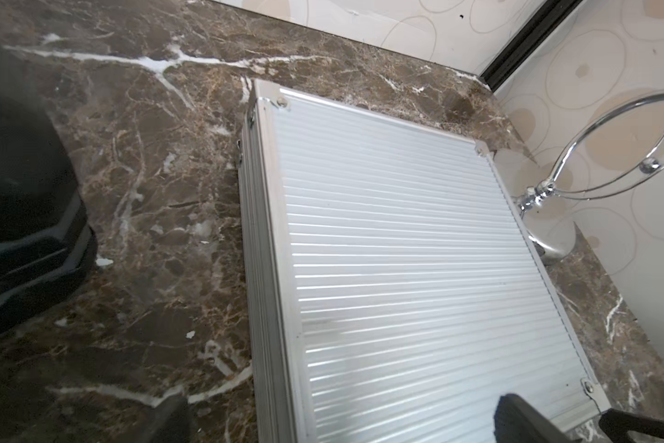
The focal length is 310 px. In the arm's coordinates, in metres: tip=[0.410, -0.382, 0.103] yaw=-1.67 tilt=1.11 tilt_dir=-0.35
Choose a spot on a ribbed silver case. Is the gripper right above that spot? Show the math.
Ribbed silver case: pixel (407, 313)
Going straight down, the gripper lands at: (312, 420)
Offset right in the picture ≈ 0.048 m
Offset up in the picture ≈ 0.046 m
Picture right, in the arm's axes = (cos(yaw), sin(yaw)) = (cos(-1.67), sin(-1.67)) = (-0.099, -0.995)
Picture up, in the arm's axes = (-sin(yaw), cos(yaw)) = (0.995, -0.099)
Move = offset right * picture right + offset up * picture up = 0.048 * (-0.099, -0.995) + 0.046 * (0.995, -0.099) = (0.041, -0.052) m
New position = tip + move = (0.410, -0.382) + (0.041, -0.052) = (0.451, -0.434) m
Length of the move = sqrt(0.041^2 + (-0.052)^2) = 0.066 m
Lined up (within 0.02 m)? 0.066 >= 0.02, so no
